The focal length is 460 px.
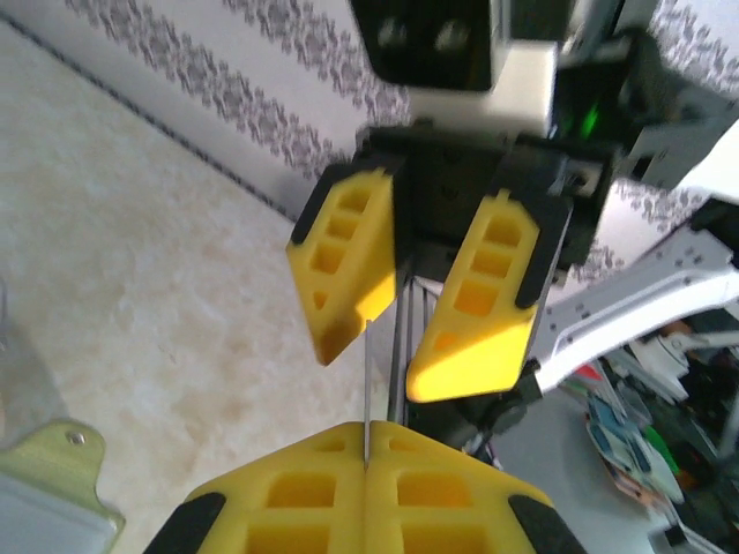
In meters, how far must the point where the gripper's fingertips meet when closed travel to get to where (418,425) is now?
0.406

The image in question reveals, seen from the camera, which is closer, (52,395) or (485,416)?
(52,395)

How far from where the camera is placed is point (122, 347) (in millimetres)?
353

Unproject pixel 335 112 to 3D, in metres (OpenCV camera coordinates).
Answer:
(-0.038, -0.241, 0.649)

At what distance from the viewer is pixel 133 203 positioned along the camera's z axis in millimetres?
478

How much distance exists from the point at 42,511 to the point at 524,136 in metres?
0.302

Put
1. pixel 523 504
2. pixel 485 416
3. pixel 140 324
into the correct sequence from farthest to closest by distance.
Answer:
pixel 485 416, pixel 140 324, pixel 523 504

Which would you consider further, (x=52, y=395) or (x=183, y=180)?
(x=183, y=180)

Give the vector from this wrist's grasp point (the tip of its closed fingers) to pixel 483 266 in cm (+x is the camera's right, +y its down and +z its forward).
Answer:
(3.5, -3.9, 4.0)

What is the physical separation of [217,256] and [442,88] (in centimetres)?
40.4

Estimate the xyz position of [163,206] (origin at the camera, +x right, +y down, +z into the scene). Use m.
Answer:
(-0.222, -0.084, 0.505)

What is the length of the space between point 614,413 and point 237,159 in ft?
2.540

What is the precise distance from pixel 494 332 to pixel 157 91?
0.700 meters

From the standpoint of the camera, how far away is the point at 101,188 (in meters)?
0.463

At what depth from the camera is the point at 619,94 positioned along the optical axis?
21.7 cm

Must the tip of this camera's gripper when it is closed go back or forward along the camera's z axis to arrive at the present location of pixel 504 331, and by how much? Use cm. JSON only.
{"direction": "forward", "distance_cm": 2.6}

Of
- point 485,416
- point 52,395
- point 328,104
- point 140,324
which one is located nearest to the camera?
point 52,395

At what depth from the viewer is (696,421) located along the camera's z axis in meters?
3.267

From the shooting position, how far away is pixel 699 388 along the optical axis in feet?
10.644

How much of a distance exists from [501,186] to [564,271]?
5.4 cm

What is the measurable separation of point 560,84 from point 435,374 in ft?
0.601

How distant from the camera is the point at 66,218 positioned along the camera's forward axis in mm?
408

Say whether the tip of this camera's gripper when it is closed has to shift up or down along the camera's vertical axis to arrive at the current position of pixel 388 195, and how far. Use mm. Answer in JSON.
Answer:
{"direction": "up", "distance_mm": 63}

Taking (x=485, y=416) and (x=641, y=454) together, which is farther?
(x=641, y=454)

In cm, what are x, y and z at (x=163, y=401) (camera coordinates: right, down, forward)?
(-15.0, 9.1, 34.2)

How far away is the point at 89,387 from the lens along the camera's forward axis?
12.41 inches

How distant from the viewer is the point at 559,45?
0.422 ft
